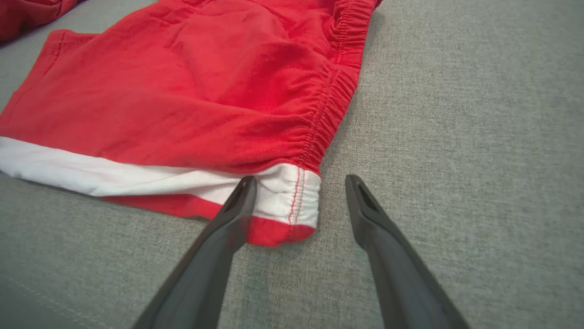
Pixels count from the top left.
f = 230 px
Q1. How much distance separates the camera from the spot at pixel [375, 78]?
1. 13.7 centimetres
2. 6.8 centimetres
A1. 1

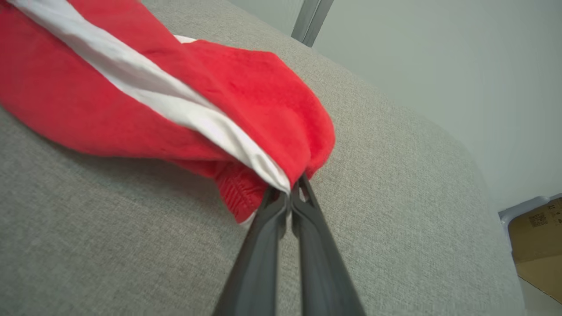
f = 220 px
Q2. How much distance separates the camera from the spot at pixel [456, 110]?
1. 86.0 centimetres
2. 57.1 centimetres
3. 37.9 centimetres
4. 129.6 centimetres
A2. 2

